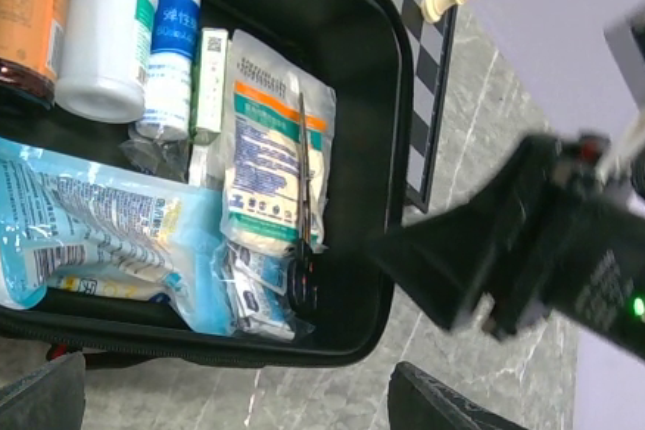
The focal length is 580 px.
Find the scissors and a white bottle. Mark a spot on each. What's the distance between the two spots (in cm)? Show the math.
Scissors: pixel (301, 282), depth ≈ 37.3 cm
White bottle: pixel (108, 36), depth ≈ 27.3 cm
Gap in the image plane ≈ 15.1 cm
Depth gap = 37.3 − 27.3 = 10.0 cm
Straight-line distance = √(gap in the image plane² + depth gap²) = √(15.1² + 10.0²) = 18.1 cm
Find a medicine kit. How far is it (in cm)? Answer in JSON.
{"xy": [36, 234], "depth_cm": 26.2}
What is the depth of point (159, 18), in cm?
30.8
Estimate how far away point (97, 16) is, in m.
0.27
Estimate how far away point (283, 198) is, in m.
0.35
